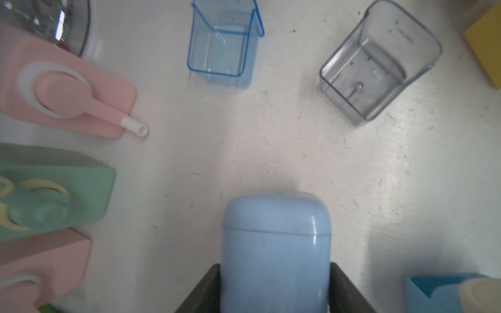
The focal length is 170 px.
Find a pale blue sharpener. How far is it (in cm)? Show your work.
Pixel: (275, 238)
Endpoints: (221, 252), (330, 252)
Span in pixels = 330 - 221 = 109 px
Physical span: about 4.8 cm
Depth = focal length * physical span / span in pixels = 170 * 4.8 / 109 = 7.5 cm
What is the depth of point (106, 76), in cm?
15.5
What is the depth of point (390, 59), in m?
0.14
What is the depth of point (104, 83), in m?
0.16
